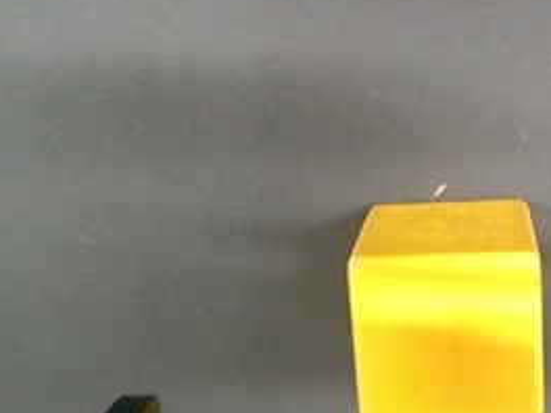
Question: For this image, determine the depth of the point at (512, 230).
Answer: That's 8.7 inches.

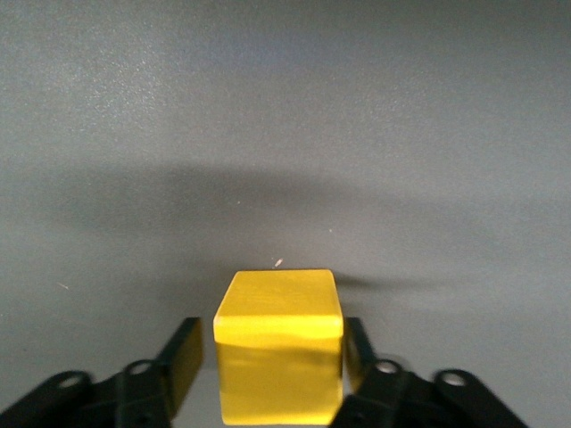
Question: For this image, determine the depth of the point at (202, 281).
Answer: That's 7.1 inches.

